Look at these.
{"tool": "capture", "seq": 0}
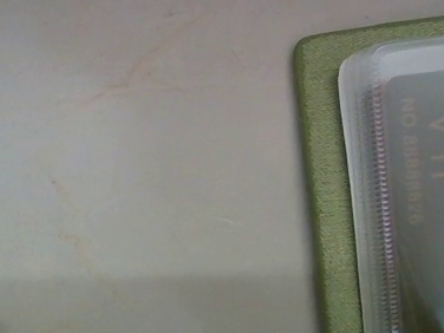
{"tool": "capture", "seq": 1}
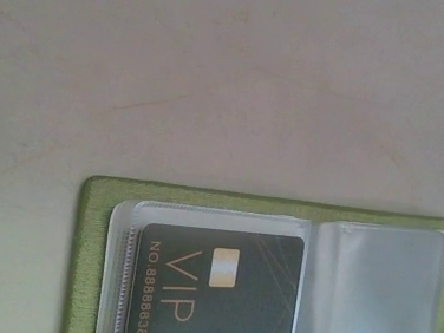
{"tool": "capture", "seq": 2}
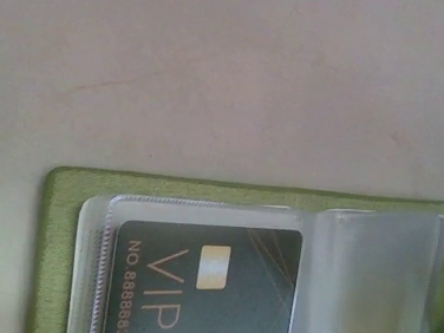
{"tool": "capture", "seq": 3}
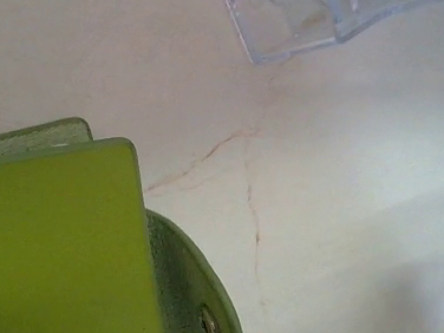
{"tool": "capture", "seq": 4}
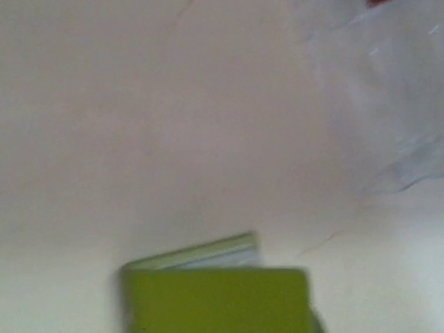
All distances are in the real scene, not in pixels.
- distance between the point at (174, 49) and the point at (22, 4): 7 centimeters
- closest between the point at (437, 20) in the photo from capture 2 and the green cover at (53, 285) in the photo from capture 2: the green cover at (53, 285) in the photo from capture 2
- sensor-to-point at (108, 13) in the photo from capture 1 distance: 12 centimeters
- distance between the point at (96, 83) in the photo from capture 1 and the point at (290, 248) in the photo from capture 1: 8 centimeters
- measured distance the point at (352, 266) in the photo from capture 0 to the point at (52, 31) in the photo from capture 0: 8 centimeters
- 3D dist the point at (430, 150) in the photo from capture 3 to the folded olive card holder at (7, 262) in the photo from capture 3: 19 centimeters
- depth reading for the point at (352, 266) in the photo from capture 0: 10 centimeters
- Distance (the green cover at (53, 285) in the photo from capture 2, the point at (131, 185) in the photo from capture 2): 3 centimeters
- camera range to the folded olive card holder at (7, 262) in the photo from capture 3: 9 centimeters
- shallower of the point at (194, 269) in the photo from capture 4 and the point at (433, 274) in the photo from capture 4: the point at (194, 269) in the photo from capture 4
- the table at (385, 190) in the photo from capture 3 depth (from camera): 19 centimeters
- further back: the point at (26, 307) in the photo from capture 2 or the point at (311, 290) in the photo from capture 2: the point at (311, 290) in the photo from capture 2
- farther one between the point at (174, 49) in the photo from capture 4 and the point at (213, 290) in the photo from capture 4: the point at (174, 49) in the photo from capture 4
